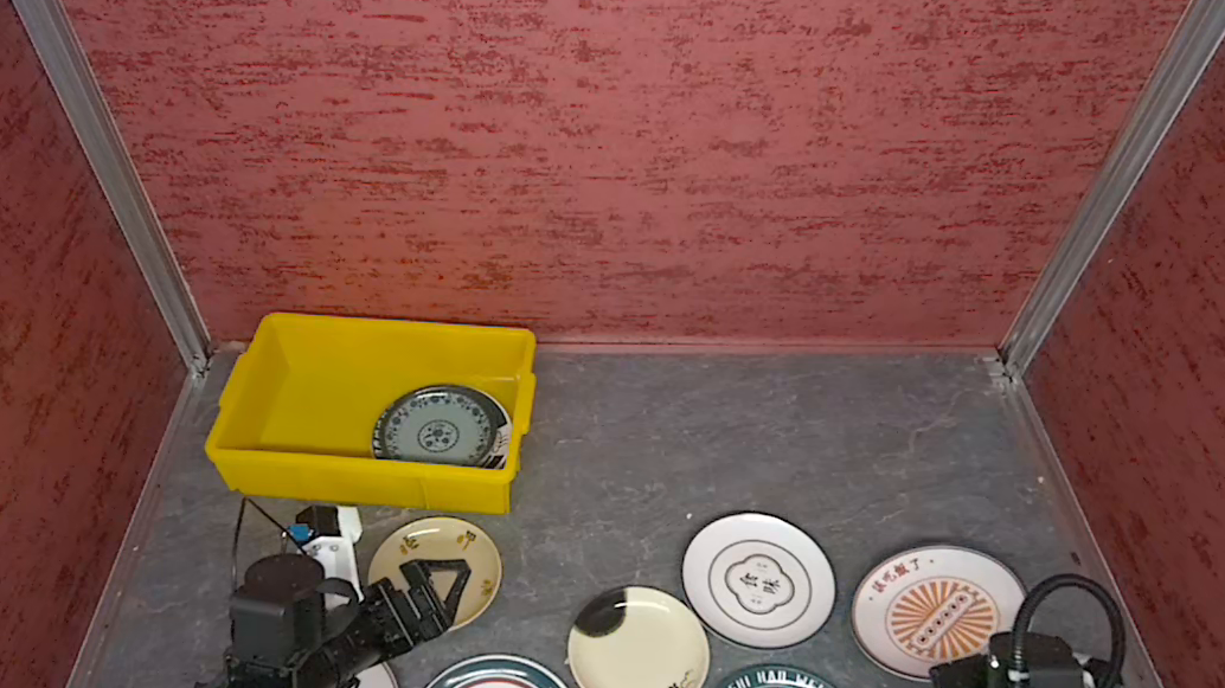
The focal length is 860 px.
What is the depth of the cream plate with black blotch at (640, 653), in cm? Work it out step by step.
Real size ≈ 15.6 cm
Edge pixels: (568, 653), (711, 653)
Size in the image = 711 − 568 = 143 px
Distance = focal length × real size / size in the image = 860 × 15.6 / 143 = 93.8 cm
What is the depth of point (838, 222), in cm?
111.1
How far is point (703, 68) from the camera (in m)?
0.949
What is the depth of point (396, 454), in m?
1.103
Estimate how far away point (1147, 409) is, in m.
1.012
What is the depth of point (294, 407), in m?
1.172
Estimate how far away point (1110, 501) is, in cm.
108.1
